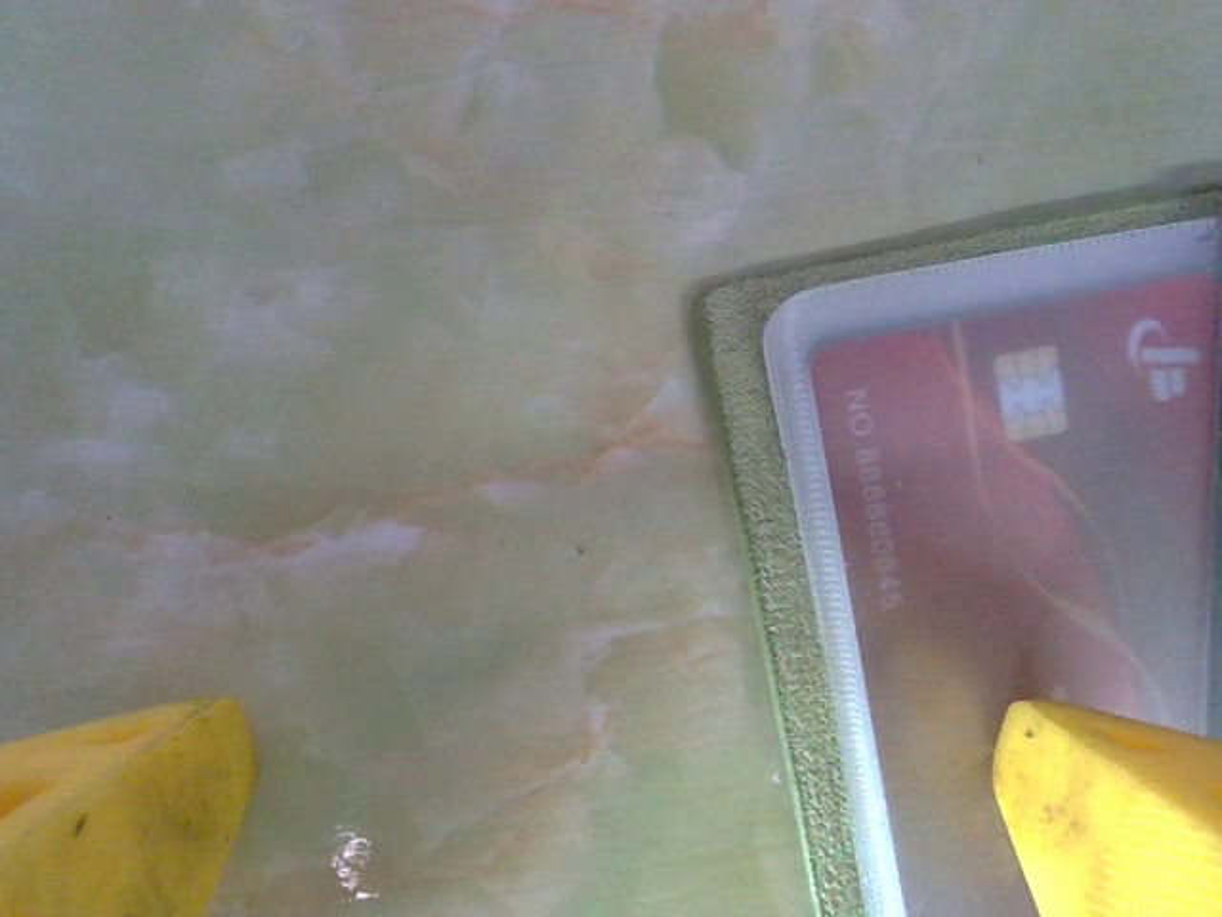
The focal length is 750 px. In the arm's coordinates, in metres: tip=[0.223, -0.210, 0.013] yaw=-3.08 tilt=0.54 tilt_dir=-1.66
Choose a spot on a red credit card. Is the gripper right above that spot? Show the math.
Red credit card: at (1020, 453)
Where the gripper would land: (617, 686)
Error right in the picture ≈ 0.055 m
Error up in the picture ≈ 0.031 m
Picture right, in the arm's axes = (cos(yaw), sin(yaw)) = (cos(-3.08), sin(-3.08)) = (-0.998, -0.062)
Picture up, in the arm's axes = (-sin(yaw), cos(yaw)) = (0.062, -0.998)
Move = error right · picture right + error up · picture up = 0.055 · (-0.998, -0.062) + 0.031 · (0.062, -0.998) = (-0.053, -0.034) m
New position = tip + move = (0.223, -0.210) + (-0.053, -0.034) = (0.170, -0.244) m
Length of the move = √((-0.053)² + (-0.034)²) = 0.063 m
Lined up (within 0.02 m)? 0.063 ≥ 0.02, so no
